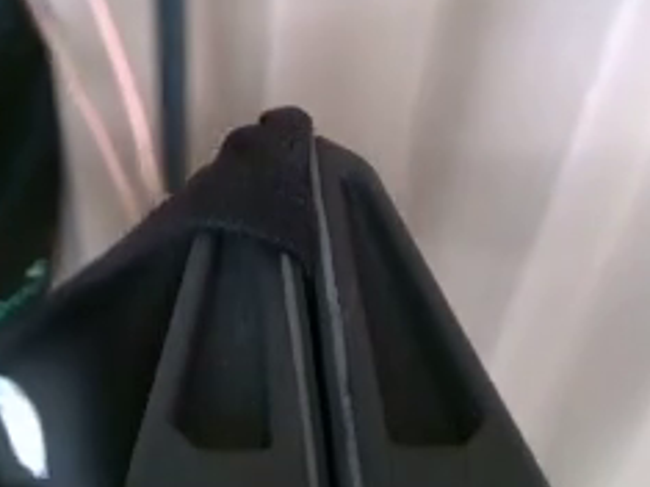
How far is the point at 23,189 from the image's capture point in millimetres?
811

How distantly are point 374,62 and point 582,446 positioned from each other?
513mm

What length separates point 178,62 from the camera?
20.34 inches

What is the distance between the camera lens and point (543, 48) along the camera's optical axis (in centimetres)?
67.7

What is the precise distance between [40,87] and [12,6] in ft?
0.268

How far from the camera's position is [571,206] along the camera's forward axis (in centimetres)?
75.5

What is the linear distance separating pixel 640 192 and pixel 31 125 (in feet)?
1.712

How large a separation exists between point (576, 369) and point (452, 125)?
318 mm

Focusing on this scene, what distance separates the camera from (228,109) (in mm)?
810

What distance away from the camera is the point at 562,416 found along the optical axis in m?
1.013

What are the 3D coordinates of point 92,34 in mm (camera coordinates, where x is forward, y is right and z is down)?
(747, -198, -178)

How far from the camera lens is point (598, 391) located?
95.4cm

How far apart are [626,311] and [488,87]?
27.2cm

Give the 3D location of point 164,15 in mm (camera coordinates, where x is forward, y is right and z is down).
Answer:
(493, -90, -127)

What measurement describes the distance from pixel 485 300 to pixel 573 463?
296 millimetres

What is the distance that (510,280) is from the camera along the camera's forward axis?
0.825m

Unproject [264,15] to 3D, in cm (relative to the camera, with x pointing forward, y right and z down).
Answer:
(68.9, -4.8, -17.6)

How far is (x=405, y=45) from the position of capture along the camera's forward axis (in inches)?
29.58
